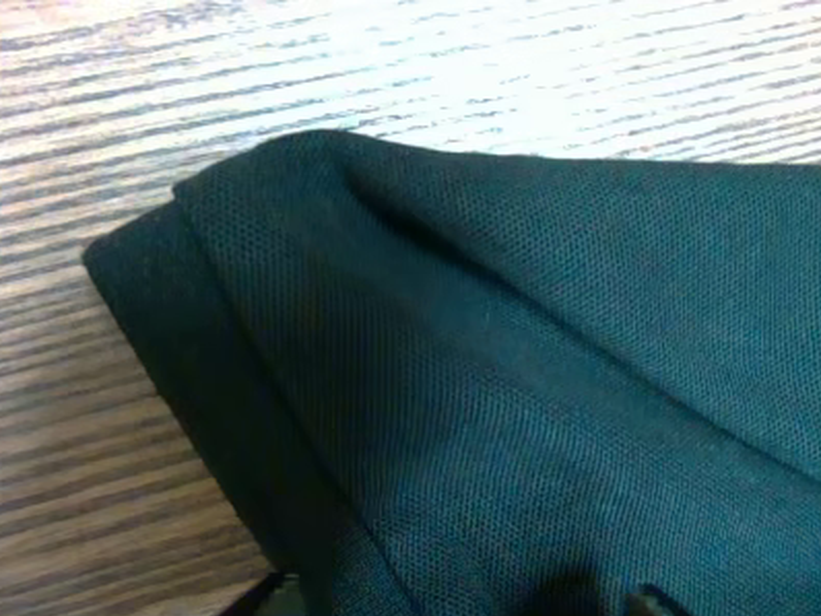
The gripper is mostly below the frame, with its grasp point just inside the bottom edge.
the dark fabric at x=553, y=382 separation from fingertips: 3.6 cm
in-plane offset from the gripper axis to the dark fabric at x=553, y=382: right 1.4 cm, then up 2.5 cm
